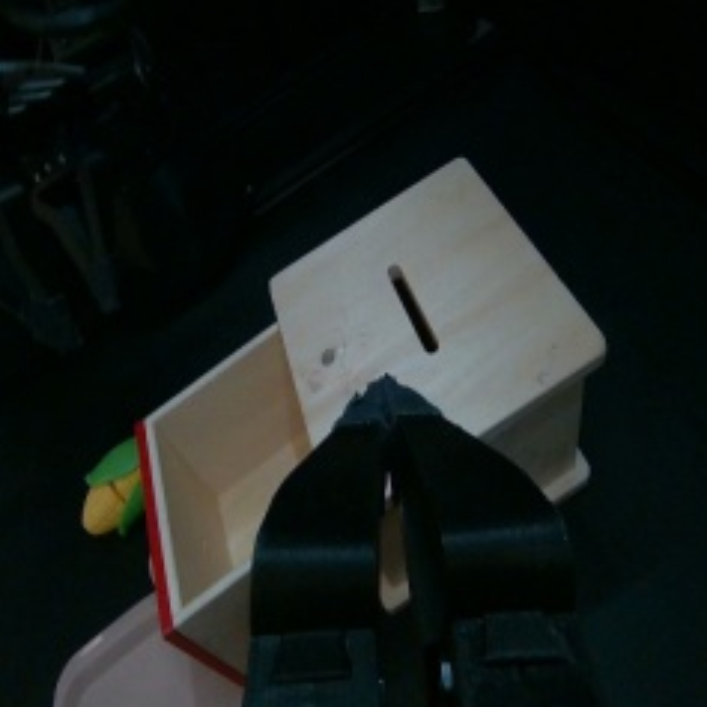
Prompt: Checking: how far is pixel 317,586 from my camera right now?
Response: Pixel 317,586 sits about 7.1 cm away.

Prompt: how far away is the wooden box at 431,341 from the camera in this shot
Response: The wooden box at 431,341 sits about 26.7 cm away.

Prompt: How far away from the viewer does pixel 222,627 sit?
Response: It's 25.2 cm away.

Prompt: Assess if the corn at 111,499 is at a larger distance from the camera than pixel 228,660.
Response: yes

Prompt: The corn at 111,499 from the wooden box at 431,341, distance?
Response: Estimated: 27.7 cm.

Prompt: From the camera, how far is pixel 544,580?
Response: It's roughly 7.1 cm from the lens.

